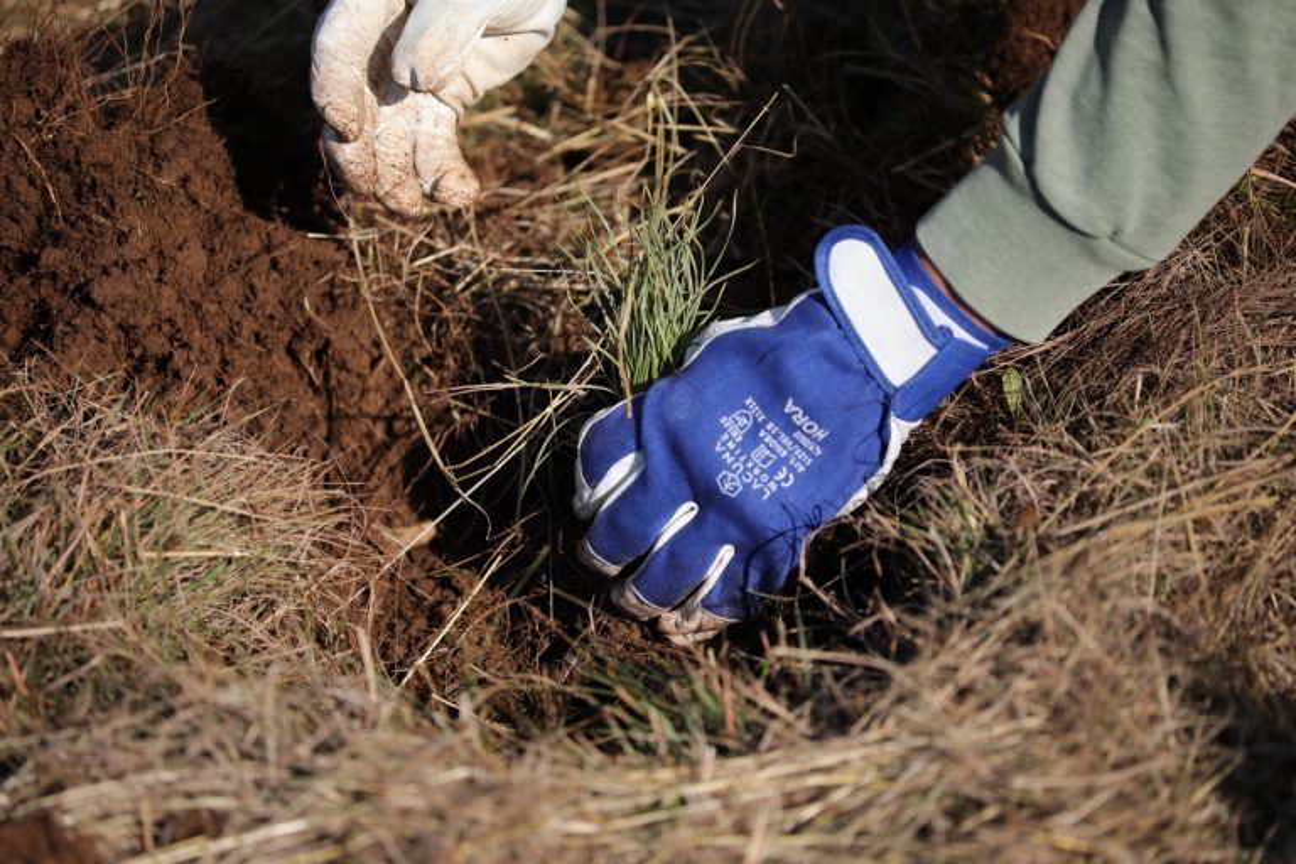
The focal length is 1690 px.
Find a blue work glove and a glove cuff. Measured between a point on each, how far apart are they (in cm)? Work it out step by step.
Blue work glove: at (768, 436), depth ≈ 73.5 cm
Glove cuff: at (898, 321), depth ≈ 73.6 cm
Difference in the image plane ≈ 7.6 cm
Depth difference = 73.6 − 73.5 = 0.1 cm
Total distance = √(difference in the image plane² + depth difference²) = √(7.6² + 0.1²) = 7.6 cm
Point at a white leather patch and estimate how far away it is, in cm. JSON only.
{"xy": [878, 311], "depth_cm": 73.7}
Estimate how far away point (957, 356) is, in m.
0.74
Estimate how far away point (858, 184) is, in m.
0.96
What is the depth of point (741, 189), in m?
0.96
